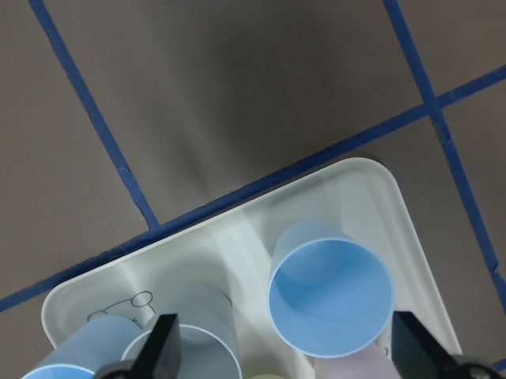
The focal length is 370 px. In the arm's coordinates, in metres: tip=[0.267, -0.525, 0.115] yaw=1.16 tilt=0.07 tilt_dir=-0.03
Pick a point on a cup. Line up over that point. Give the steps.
Cup: at (330, 290)
Where the gripper would land: (267, 240)
Gap right in the image: about 0.044 m
Gap up in the image: about -0.030 m
Image right, in the arm's axes = (cos(yaw), sin(yaw)) = (cos(1.16), sin(1.16)) = (0.399, 0.917)
Image up, in the arm's axes = (-sin(yaw), cos(yaw)) = (-0.917, 0.399)
Move = gap right * image right + gap up * image up = 0.044 * (0.399, 0.917) + (-0.030) * (-0.917, 0.399) = (0.045, 0.028) m
New position = tip + move = (0.267, -0.525) + (0.045, 0.028) = (0.312, -0.497) m
Distance to move = sqrt(0.045^2 + 0.028^2) = 0.053 m
Lined up before moving (within 0.02 m)? 0.053 >= 0.02, so no
